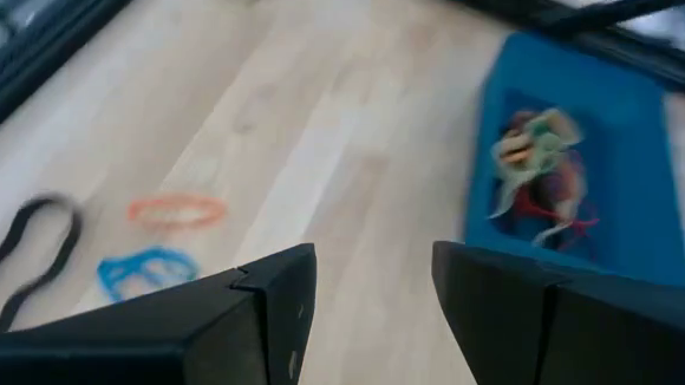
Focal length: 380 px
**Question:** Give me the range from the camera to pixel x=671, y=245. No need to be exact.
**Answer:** 35 cm

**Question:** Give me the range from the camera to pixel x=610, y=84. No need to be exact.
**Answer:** 44 cm

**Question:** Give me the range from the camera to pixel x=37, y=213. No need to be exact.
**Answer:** 32 cm

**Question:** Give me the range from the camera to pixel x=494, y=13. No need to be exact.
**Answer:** 53 cm

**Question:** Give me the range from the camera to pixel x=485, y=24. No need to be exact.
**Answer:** 52 cm

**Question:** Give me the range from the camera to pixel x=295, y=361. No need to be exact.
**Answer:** 8 cm

